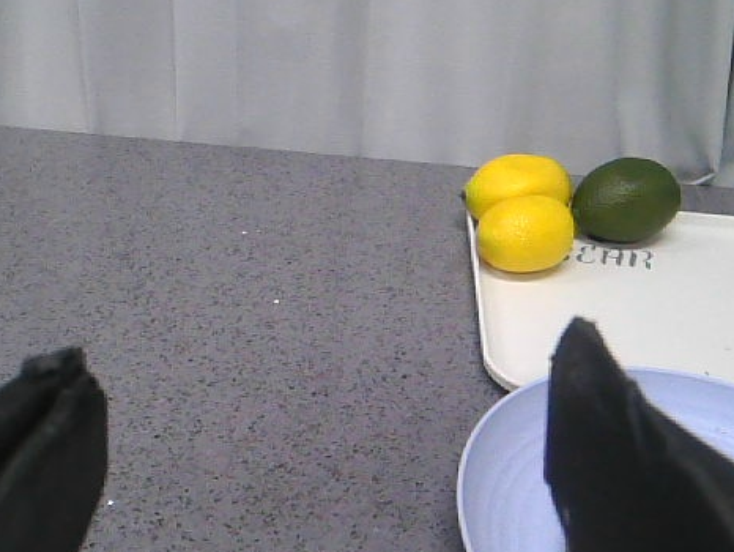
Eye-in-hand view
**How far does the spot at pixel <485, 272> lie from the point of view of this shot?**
22.7 inches

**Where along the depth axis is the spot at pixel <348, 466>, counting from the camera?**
15.7 inches

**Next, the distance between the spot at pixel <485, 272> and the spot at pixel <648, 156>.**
11.1 inches

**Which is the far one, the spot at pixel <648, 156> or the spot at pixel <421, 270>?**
The spot at pixel <648, 156>

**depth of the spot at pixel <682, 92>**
28.3 inches

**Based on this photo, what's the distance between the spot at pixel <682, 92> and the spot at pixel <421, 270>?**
13.0 inches

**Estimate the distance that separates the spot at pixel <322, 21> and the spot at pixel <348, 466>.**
17.6 inches

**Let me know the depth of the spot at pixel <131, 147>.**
29.4 inches

